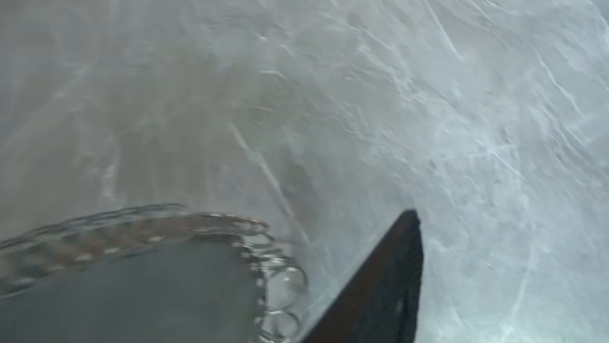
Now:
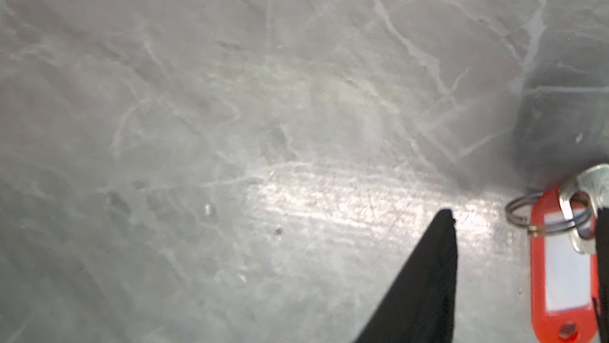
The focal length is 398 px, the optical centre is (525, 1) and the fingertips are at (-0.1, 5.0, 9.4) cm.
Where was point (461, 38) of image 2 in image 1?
[585, 86]
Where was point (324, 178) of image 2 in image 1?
[521, 153]
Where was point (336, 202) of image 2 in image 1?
[526, 166]
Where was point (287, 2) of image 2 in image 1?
[512, 73]
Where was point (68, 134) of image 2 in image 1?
[419, 131]
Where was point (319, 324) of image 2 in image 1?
[513, 238]
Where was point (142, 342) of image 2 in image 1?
[427, 242]
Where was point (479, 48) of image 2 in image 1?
[593, 90]
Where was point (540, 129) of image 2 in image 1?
out of view
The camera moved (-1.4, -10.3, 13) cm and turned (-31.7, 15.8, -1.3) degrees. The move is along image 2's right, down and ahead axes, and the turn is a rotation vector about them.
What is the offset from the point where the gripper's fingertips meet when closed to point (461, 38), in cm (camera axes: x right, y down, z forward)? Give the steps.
In image 1: (585, 86)
Lens distortion: small
Without the rotation = (585, 86) rotated by (31.7, -15.8, 1.3) degrees = (472, -142)
Disparity in y = -142 - 38 = -180 px
Pixels from centre = -142 - 1 = -143 px
Depth = (focal length * move down - pixels from centre * move ahead) / disparity = (398 * (-10.3) - (-143) * 13) / (-180) = (-4099.4 - (-1859)) / (-180) = -2240.4 / (-180) = 12.4 cm
Right of the camera = (x - centre x) * depth / focal length = (461 - 525) * 12.4 / 398 = -2.0 cm
Down from the camera = (y - centre y) * depth / focal length = (38 - 1) * 12.4 / 398 = 1.2 cm
From the fingertips = (right, down, depth) - fingertips = (-2.0, 1.2, 12.4) - (-0.1, 5.0, 9.4) = (-1.9, -3.8, 3.0) cm
Is that point where the fingertips would close? no
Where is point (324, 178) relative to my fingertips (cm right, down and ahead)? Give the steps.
In image 1: (521, 153)
Lens distortion: small
Without the rotation = (521, 153) rotated by (31.7, -15.8, 1.3) degrees = (407, -76)
Disparity in y = -76 - 178 = -254 px
Pixels from centre = -76 - 1 = -77 px
Depth = (focal length * move down - pixels from centre * move ahead) / disparity = (398 * (-10.3) - (-77) * 13) / (-254) = (-4099.4 - (-1001)) / (-254) = -3098.4 / (-254) = 12.2 cm
Right of the camera ≈ -6.2 cm
Down from the camera ≈ 5.1 cm
From the fingertips = (right, down, depth) - fingertips = (-6.2, 5.1, 12.2) - (-0.1, 5.0, 9.4) = (-6.1, 0.1, 2.8) cm
Is that point where the fingertips would close? no
